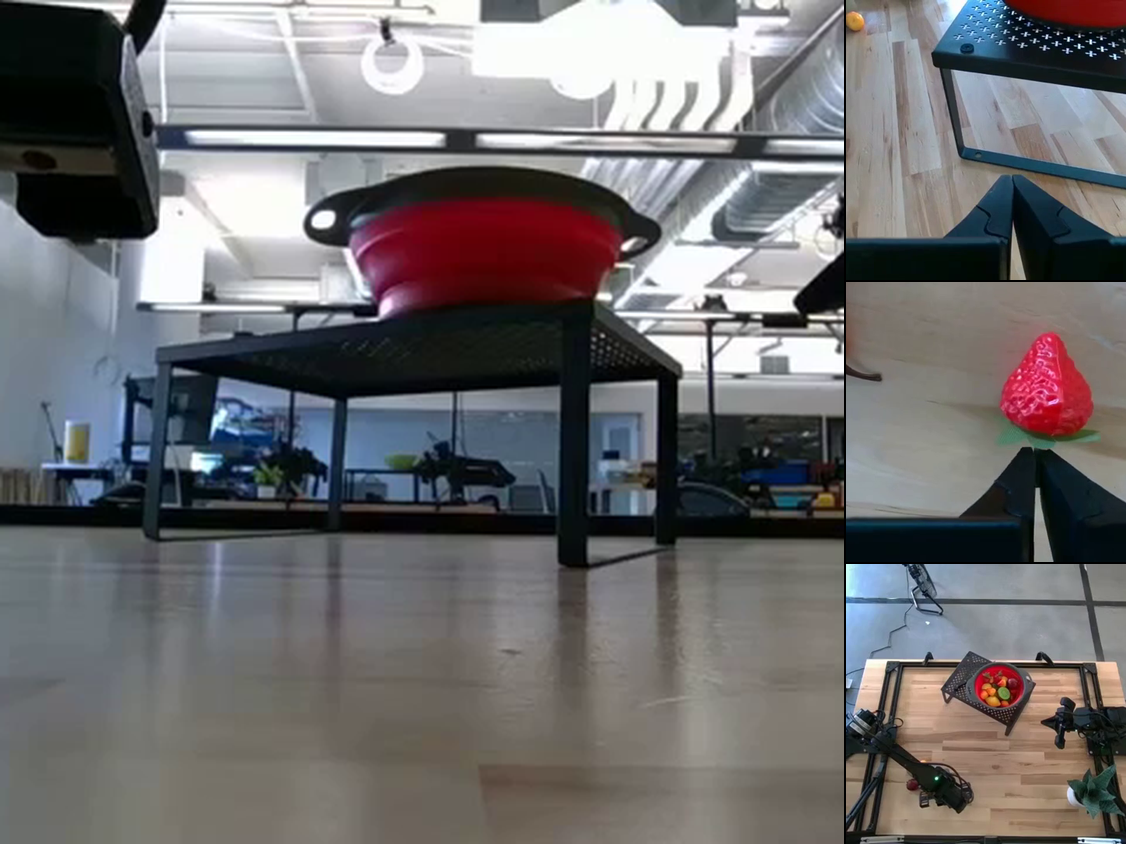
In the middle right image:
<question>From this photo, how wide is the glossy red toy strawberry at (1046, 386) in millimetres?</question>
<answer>32</answer>
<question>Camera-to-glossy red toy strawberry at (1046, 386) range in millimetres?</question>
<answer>93</answer>
